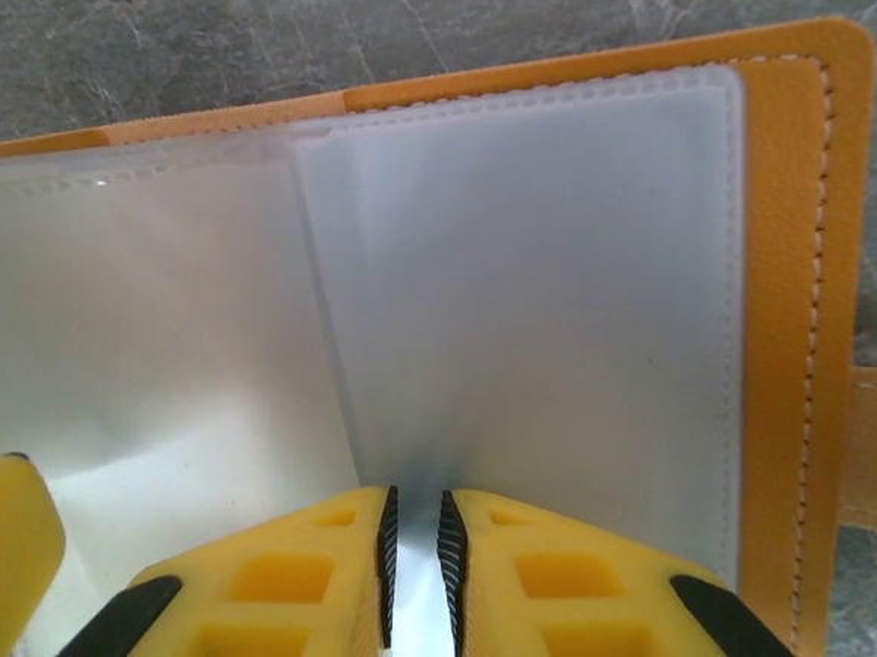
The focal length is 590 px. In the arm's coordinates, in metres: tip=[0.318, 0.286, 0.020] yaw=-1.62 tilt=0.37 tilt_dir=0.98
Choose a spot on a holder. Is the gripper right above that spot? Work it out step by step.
Holder: at (794, 310)
Spot straight below the gripper: (425, 511)
Error right in the image ≈ 0.046 m
Error up in the image ≈ 0.038 m
Image right, in the arm's axes = (cos(yaw), sin(yaw)) = (cos(-1.62), sin(-1.62)) = (-0.049, -0.999)
Image up, in the arm's axes = (-sin(yaw), cos(yaw)) = (0.999, -0.049)
Move = error right × image right + error up × image up = 0.046 × (-0.049, -0.999) + 0.038 × (0.999, -0.049) = (0.036, -0.048) m
Target = tip + move = (0.318, 0.286) + (0.036, -0.048) = (0.354, 0.238) m
Length of the move = √(0.036² + (-0.048)²) = 0.060 m
Lined up (within 0.02 m)? 0.060 ≥ 0.02, so no
